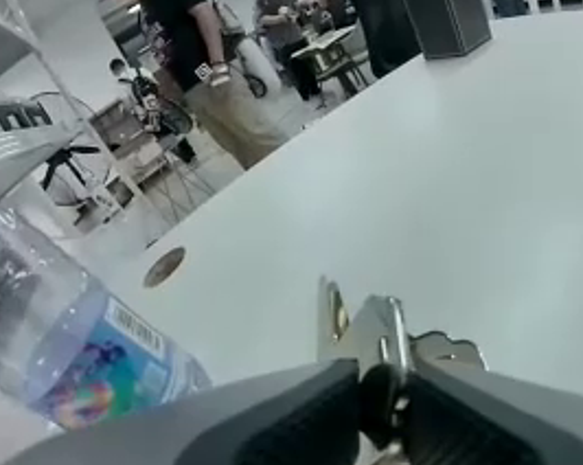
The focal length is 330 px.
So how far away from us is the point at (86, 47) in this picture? About 153.2 inches.
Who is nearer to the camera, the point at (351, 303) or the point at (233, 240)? The point at (351, 303).
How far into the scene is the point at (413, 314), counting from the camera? About 6.8 inches.
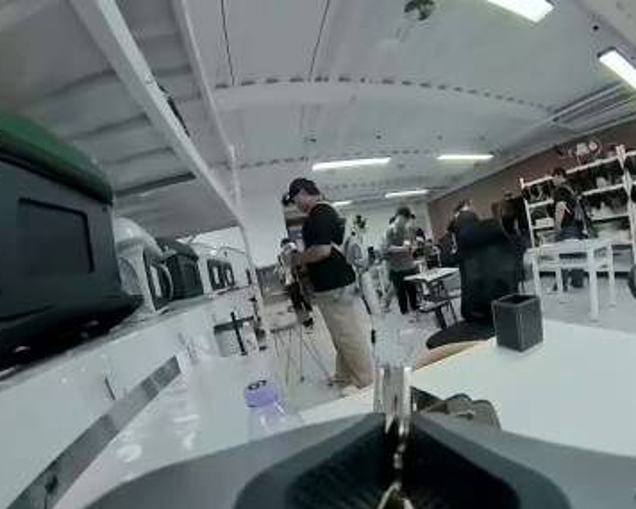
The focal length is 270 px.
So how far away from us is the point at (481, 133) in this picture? About 153.5 inches.
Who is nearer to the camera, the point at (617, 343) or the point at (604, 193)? The point at (617, 343).
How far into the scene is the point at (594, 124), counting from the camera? About 107.2 inches.
